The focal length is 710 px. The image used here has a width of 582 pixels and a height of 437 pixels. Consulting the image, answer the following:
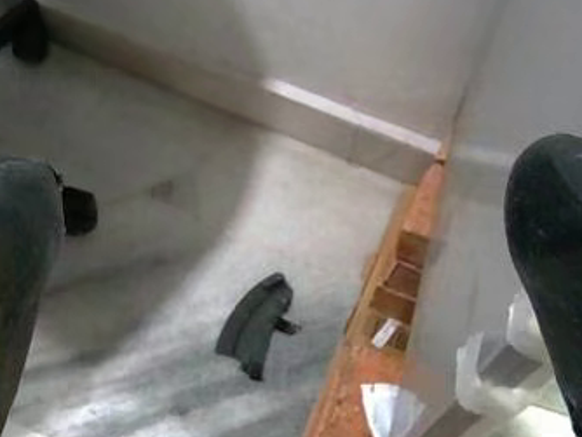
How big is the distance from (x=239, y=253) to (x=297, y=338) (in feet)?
0.413

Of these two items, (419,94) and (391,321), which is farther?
(419,94)

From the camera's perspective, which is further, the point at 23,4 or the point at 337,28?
the point at 23,4

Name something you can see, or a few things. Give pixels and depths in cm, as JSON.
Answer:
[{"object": "floor", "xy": [147, 347], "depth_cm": 81.6}]

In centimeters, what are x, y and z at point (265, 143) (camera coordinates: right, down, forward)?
(-3.5, -10.1, 95.1)

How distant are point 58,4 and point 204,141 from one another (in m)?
0.281

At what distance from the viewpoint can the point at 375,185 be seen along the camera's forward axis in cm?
93.2

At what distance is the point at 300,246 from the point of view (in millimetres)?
888

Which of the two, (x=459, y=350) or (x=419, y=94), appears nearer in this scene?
(x=459, y=350)

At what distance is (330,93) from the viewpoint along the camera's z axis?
0.873 meters

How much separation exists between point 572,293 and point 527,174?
0.020m

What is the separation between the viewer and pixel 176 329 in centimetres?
82.8

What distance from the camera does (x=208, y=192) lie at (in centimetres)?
91.2

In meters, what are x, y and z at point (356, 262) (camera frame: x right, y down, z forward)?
(0.078, 0.052, 0.883)

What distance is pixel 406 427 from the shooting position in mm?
507

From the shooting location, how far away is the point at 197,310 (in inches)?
33.13

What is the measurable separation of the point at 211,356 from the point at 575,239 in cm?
76.0

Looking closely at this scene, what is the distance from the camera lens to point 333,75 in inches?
33.42
